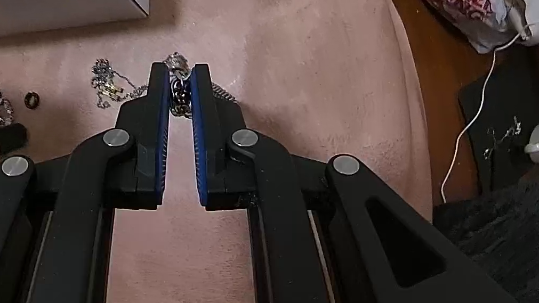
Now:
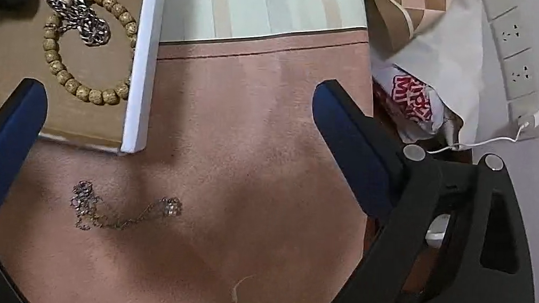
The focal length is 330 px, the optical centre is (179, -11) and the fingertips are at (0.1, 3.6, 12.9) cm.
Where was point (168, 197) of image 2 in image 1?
[172, 53]
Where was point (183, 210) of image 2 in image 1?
[189, 64]
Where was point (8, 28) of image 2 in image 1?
out of view
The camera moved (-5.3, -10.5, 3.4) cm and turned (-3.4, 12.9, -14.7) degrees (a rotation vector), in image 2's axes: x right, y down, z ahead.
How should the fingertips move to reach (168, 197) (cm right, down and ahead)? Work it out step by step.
Same point in image 1: (172, 53)
Lens distortion: too large to triangulate
Depth ≈ 17.3 cm
Right of the camera ≈ -0.6 cm
Down from the camera ≈ 12.8 cm
Offset = (right, down, depth) − fingertips = (-0.6, 12.8, 17.3) − (0.1, 3.6, 12.9) = (-0.7, 9.2, 4.4) cm
Between the fingers? no
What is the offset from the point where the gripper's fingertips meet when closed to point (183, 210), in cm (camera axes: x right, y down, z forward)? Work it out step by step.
Same point in image 1: (189, 64)
Lens distortion: too large to triangulate
Depth ≈ 16.9 cm
Right of the camera ≈ 0.3 cm
Down from the camera ≈ 13.5 cm
Offset = (right, down, depth) − fingertips = (0.3, 13.5, 16.9) − (0.1, 3.6, 12.9) = (0.2, 9.9, 4.0) cm
Between the fingers? no
